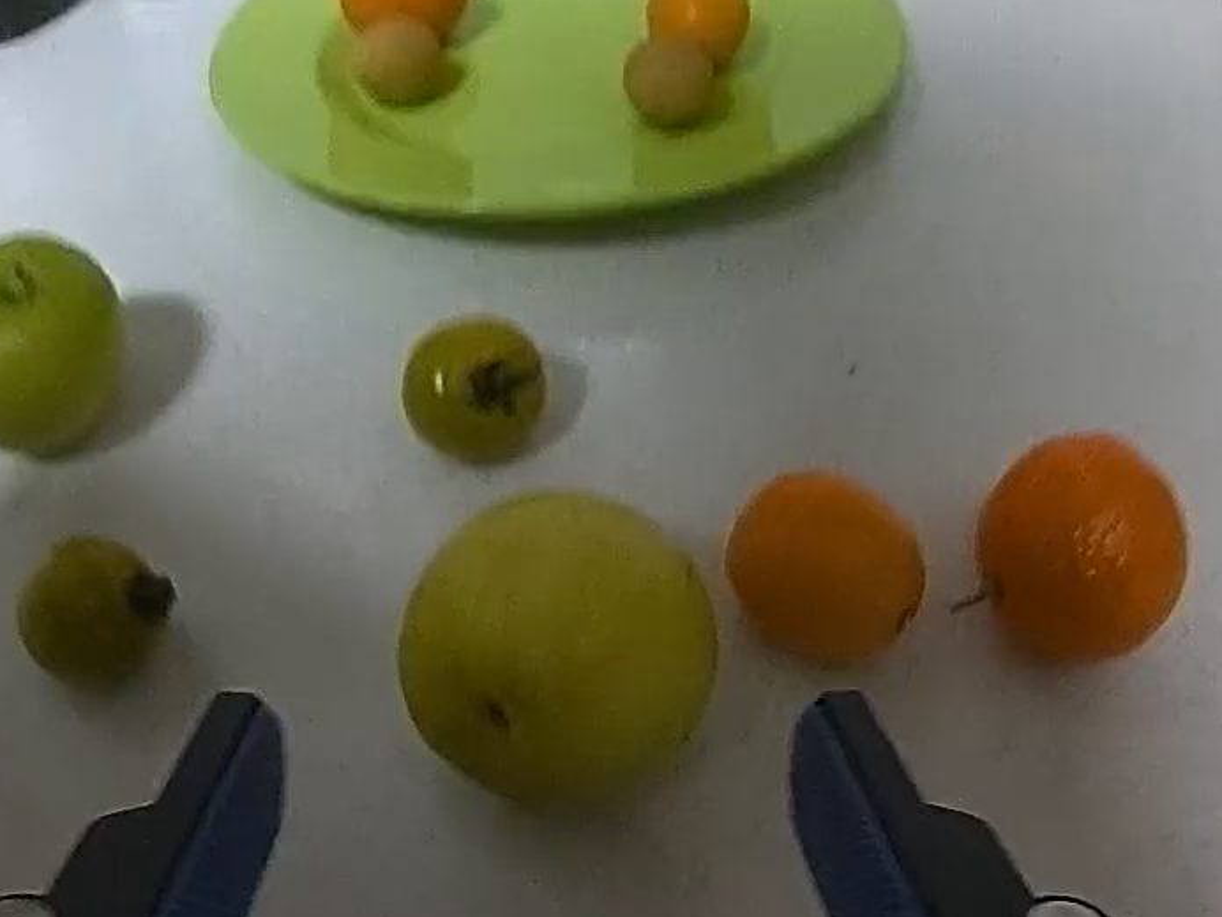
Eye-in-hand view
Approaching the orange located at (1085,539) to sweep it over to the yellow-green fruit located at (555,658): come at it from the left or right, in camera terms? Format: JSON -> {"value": "right"}
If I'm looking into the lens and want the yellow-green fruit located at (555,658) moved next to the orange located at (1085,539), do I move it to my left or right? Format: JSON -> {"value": "left"}
